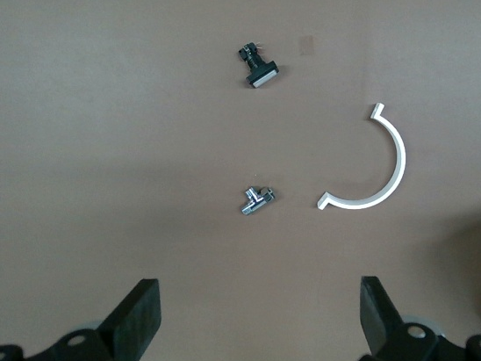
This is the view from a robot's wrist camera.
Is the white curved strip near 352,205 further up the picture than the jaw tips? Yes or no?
yes
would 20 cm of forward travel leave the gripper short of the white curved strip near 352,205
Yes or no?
yes
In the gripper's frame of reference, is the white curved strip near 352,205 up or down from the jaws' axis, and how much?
5.1 cm down
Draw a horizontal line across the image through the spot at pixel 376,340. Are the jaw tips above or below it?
above
